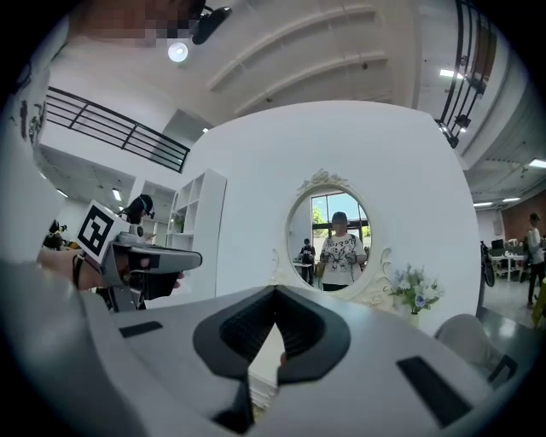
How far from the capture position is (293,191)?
818 mm

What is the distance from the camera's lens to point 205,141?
2.285m

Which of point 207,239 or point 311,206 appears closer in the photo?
point 311,206

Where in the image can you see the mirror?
[334,239]

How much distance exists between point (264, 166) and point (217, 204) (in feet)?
2.070

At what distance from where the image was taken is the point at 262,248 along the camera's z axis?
0.869 metres

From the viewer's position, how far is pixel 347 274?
55.7 centimetres

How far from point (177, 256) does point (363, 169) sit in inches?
32.61

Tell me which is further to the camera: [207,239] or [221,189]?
[221,189]

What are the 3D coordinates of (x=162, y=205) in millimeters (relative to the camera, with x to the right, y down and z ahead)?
(-3797, -559, 3548)

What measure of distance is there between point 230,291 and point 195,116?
16.593 feet

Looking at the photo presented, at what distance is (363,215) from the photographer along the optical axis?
22.43 inches

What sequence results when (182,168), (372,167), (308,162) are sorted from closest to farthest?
(372,167), (308,162), (182,168)

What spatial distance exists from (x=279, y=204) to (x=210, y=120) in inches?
187.15

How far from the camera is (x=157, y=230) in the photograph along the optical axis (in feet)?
11.272

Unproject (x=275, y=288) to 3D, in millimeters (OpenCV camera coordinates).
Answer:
(1, 54, 98)

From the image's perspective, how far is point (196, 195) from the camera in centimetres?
131.2

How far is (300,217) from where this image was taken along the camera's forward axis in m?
0.765
